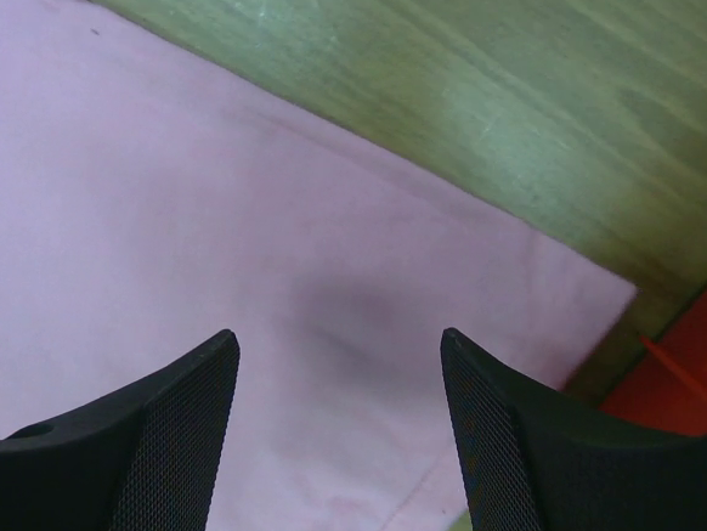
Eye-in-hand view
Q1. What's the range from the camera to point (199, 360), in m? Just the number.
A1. 0.117

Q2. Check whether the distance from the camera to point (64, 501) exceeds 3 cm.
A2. Yes

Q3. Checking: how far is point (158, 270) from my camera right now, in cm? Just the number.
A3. 17.9

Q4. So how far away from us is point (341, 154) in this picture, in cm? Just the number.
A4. 16.0

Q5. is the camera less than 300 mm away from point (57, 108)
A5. Yes

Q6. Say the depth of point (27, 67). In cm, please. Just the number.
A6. 16.0

